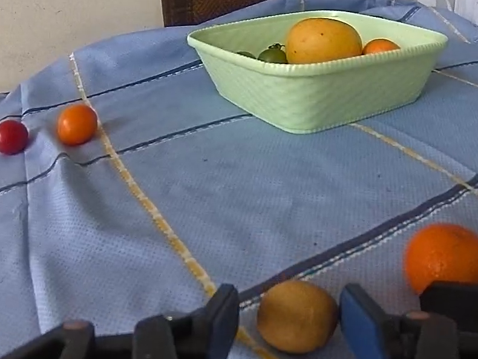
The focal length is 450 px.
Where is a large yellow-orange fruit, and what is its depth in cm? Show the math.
Position in the image: (316, 40)
Edges: (285, 40), (360, 40)
Size in pixels = 360 - 285 = 75 px
Actual size ≈ 6.1 cm
Distance = focal length · actual size / size in pixels = 450 · 6.1 / 75 = 36.6 cm
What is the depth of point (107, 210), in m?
0.230
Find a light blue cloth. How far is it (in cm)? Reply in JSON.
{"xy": [44, 237], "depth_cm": 21.0}
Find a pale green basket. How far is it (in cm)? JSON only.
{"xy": [310, 97], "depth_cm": 28.0}
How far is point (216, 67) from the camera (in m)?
0.338
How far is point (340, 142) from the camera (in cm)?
29.2
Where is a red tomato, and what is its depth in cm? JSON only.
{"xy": [11, 135], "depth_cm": 29.0}
